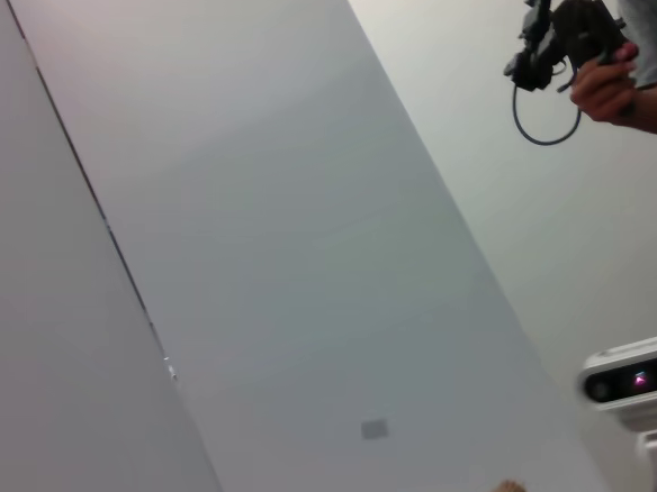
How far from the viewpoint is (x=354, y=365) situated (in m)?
0.82

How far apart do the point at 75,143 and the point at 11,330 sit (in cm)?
33.4

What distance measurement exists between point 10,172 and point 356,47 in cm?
43.5

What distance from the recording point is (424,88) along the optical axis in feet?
5.43

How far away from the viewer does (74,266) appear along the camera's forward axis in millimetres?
818

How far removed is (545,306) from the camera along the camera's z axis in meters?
1.55

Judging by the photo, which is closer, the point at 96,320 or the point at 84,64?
the point at 96,320

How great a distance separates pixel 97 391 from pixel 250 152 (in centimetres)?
34.0

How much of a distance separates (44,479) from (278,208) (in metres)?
0.40

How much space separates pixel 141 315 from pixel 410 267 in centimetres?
35.4

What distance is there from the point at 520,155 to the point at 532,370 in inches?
34.93

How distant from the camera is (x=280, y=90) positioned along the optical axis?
86.5cm

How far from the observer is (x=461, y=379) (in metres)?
0.80

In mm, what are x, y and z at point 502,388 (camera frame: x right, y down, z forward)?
(197, 162, 785)

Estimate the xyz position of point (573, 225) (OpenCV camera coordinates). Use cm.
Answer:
(53.9, -4.6, 153.1)

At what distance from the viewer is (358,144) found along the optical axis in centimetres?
83.8

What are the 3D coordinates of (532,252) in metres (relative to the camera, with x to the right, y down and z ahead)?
(0.458, 0.014, 1.553)

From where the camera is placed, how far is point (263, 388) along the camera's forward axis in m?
0.85

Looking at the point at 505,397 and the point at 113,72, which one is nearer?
the point at 505,397

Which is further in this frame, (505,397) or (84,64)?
(84,64)

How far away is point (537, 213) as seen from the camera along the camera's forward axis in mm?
1552
